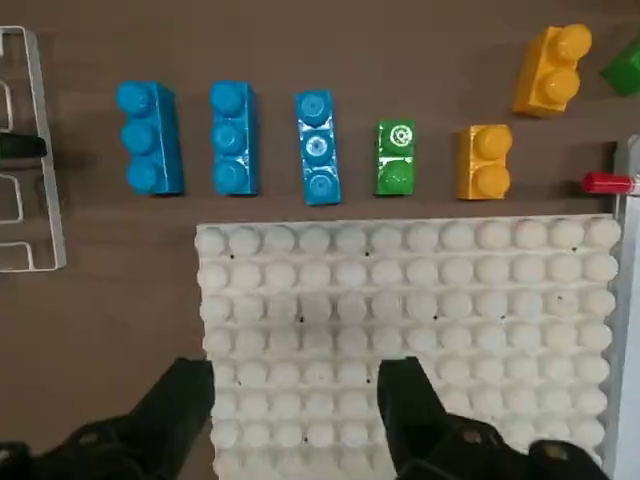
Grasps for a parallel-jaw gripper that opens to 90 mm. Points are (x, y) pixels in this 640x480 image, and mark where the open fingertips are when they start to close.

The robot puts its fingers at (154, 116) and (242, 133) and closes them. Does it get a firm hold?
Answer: No

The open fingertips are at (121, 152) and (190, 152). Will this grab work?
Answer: Yes

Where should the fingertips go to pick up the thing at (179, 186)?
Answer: [[115, 142], [195, 148]]

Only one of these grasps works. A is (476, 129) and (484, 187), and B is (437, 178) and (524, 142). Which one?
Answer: B

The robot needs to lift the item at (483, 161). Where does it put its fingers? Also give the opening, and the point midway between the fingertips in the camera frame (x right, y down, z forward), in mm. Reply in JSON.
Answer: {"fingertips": [[452, 163], [508, 162]], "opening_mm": 50, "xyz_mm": [139, -72, 340]}

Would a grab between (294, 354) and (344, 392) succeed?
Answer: Yes

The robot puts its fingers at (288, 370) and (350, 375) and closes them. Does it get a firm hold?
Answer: No

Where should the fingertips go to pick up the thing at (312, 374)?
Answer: [[319, 346], [319, 396]]

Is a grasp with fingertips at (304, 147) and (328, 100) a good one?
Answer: No

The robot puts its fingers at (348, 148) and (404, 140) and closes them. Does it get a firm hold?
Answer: No

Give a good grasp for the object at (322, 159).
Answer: [[290, 154], [347, 148]]

